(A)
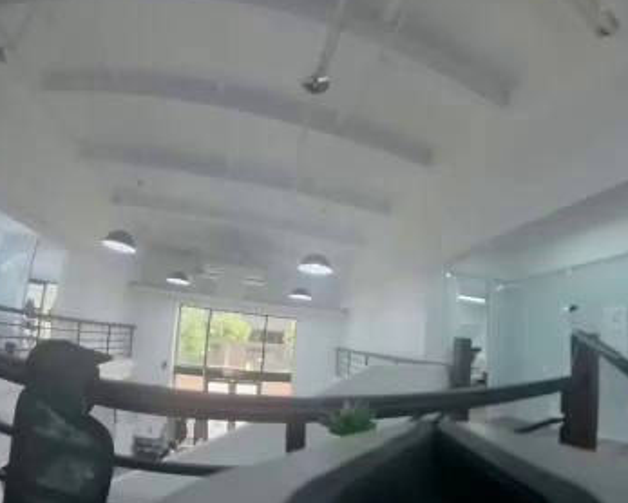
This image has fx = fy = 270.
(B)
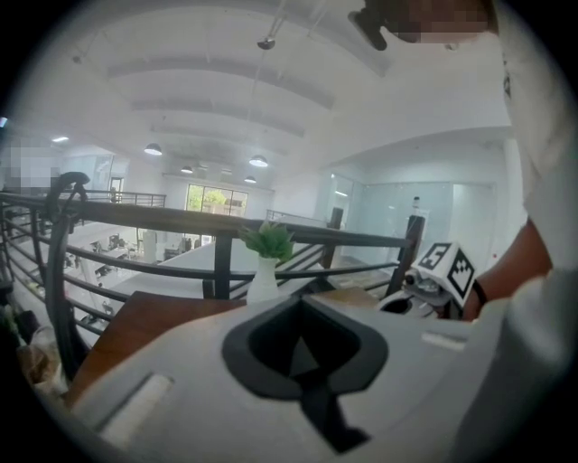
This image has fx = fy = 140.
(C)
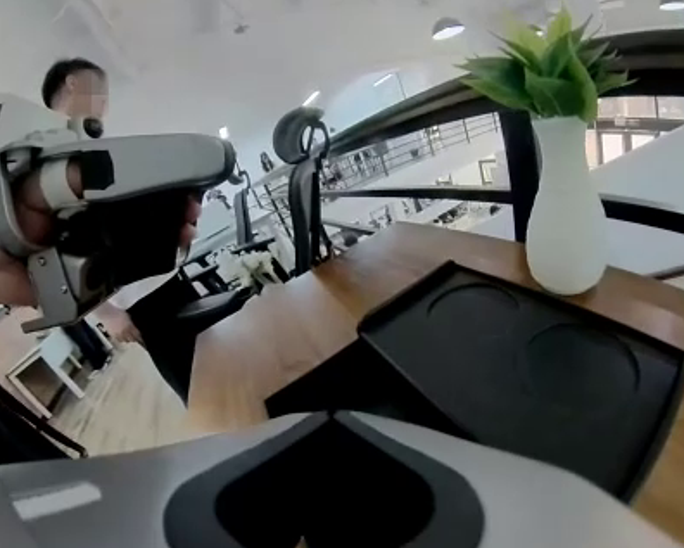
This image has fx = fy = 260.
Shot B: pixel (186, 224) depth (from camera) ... 0.41 m
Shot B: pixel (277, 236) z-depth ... 0.38 m
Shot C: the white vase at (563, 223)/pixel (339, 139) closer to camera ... the white vase at (563, 223)
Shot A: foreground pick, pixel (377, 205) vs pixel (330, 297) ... pixel (377, 205)
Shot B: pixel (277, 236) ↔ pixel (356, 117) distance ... 2.72 m
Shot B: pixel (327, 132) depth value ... 2.60 m
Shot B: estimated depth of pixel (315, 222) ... 2.39 m
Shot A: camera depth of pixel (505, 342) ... 3.55 m
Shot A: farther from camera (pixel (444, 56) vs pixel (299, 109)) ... pixel (299, 109)
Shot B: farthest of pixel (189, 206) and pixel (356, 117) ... pixel (189, 206)
